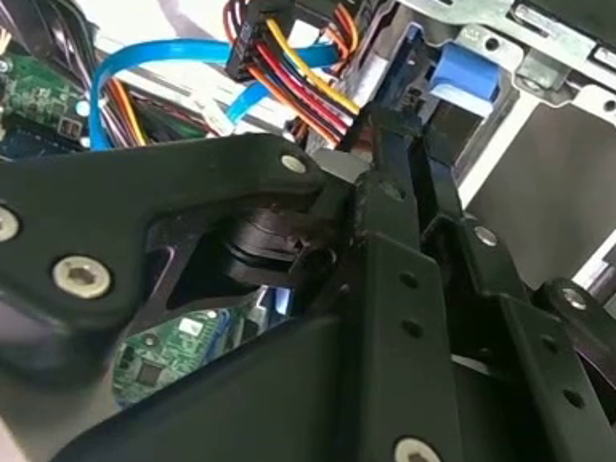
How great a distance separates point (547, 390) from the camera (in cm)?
8.2

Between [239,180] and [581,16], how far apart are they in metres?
0.085

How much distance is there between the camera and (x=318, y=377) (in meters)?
0.078

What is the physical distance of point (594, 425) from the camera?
0.080 metres

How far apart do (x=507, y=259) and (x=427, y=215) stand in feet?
0.064

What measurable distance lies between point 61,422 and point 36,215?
2.4 centimetres

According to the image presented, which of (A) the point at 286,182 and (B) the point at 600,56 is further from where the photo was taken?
(B) the point at 600,56

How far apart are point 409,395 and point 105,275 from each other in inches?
1.44

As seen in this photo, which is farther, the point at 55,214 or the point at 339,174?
the point at 339,174

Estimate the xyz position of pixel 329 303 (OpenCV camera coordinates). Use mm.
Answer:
(3, 11, 96)

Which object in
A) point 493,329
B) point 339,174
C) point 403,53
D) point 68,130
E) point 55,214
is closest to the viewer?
point 55,214

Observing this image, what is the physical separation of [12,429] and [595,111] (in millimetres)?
147

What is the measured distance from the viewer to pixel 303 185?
0.107 meters

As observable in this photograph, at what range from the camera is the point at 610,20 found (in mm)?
131

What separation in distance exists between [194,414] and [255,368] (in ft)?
0.034

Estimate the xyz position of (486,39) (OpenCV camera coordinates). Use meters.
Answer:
(0.044, -0.047, 0.150)

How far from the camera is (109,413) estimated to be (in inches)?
2.80

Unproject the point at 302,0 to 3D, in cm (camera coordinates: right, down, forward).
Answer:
(-0.1, -5.1, 13.8)

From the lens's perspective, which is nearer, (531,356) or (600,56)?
(531,356)

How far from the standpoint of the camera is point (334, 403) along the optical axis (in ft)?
0.248

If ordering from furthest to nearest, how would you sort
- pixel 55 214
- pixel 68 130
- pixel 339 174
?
pixel 68 130 → pixel 339 174 → pixel 55 214

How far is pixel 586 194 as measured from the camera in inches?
8.20

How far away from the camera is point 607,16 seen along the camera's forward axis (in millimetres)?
130
